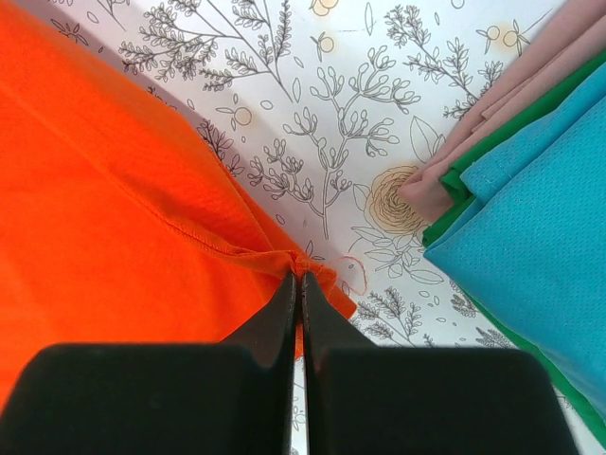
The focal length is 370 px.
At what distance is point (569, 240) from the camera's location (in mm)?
136

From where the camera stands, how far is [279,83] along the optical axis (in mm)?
188

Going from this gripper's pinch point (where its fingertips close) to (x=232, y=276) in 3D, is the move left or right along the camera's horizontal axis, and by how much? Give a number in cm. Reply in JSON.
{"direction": "left", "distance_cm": 3.6}

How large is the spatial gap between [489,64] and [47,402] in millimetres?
212

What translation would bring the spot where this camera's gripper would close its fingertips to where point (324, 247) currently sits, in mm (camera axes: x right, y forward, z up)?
(14, 67, 10)

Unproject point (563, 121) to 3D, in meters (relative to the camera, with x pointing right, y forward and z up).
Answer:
(0.096, 0.135, 0.040)

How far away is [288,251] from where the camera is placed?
15.1 centimetres

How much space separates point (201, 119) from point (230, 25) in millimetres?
48

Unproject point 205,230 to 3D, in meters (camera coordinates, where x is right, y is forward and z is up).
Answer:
(-0.041, 0.156, 0.000)

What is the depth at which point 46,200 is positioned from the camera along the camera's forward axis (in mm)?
201

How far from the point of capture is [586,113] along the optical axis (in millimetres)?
131

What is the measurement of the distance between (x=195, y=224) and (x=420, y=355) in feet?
0.45

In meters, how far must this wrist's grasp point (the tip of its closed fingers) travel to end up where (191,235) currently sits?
0.05

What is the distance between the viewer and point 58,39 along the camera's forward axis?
15.0 centimetres

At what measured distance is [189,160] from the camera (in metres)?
0.15

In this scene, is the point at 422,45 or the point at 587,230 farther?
the point at 422,45

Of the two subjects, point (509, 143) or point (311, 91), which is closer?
point (509, 143)

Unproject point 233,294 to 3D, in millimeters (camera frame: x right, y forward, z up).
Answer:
(-38, 202, -34)

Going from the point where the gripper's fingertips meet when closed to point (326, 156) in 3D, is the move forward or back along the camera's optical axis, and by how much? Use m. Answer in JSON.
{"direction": "forward", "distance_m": 0.050}

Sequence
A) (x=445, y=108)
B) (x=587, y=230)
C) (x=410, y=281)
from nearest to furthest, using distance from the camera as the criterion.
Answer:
(x=587, y=230)
(x=445, y=108)
(x=410, y=281)

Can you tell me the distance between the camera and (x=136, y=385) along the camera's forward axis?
0.104 feet

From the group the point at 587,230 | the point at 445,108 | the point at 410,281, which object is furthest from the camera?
the point at 410,281

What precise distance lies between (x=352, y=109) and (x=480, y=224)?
8.8cm

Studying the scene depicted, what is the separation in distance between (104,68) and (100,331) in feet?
0.49

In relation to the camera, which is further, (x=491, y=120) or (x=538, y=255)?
(x=491, y=120)

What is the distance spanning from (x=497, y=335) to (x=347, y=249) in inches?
4.36

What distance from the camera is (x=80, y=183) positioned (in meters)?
0.20
